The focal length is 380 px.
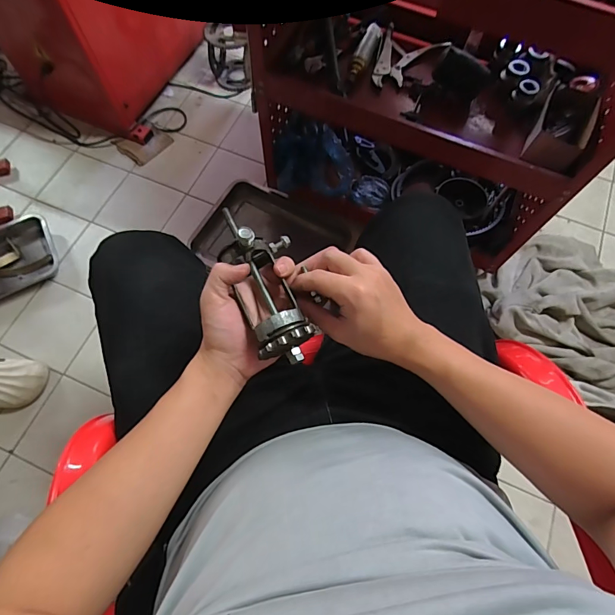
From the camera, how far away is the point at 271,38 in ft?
2.38

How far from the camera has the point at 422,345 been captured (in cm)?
34.0

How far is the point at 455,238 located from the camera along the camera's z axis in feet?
1.63

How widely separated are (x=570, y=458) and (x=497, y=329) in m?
0.63

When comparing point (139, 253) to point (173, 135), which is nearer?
point (139, 253)

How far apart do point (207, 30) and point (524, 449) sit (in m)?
1.30

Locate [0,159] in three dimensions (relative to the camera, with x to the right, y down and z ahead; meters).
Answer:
(-0.894, -0.433, 1.097)

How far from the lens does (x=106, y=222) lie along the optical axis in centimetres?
106.4

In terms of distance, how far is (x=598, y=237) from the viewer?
1052mm

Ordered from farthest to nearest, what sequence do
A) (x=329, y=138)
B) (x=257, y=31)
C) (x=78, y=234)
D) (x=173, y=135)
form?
(x=173, y=135) → (x=78, y=234) → (x=329, y=138) → (x=257, y=31)

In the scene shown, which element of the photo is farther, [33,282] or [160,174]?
[160,174]

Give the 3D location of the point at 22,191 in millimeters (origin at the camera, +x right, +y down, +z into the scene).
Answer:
(-817, -334, 1080)

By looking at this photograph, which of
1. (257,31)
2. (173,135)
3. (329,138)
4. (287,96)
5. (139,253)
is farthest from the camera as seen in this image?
(173,135)

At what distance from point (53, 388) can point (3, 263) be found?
38.8 centimetres

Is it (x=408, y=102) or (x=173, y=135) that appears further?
(x=173, y=135)

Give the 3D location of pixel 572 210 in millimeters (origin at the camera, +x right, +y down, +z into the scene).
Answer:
(761, -279, 1080)

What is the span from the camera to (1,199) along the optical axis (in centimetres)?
106.5

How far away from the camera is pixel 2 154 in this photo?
111.2cm

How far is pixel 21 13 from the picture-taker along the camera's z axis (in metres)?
0.89

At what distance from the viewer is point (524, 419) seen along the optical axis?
31.0 centimetres

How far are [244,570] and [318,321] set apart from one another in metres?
0.20

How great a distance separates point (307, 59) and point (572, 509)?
0.87m

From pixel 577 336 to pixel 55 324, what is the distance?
130.2 cm
